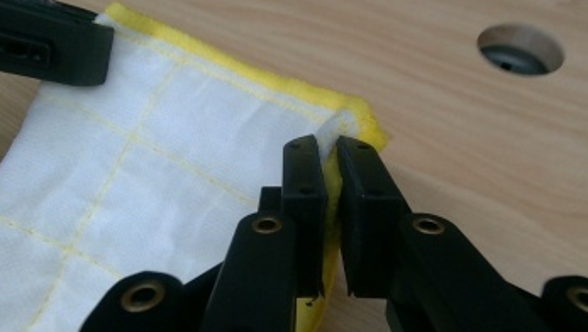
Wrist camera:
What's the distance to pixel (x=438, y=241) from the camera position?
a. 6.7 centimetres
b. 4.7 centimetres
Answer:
a. 6.7 centimetres
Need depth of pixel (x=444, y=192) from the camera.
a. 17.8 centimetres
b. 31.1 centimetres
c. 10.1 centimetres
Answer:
a. 17.8 centimetres
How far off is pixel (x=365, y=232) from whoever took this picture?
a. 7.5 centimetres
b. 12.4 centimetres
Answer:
a. 7.5 centimetres
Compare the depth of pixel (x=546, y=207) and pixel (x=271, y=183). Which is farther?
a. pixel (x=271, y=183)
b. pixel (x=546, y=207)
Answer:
b. pixel (x=546, y=207)
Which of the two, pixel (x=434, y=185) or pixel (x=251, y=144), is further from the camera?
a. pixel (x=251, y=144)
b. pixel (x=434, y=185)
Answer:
b. pixel (x=434, y=185)
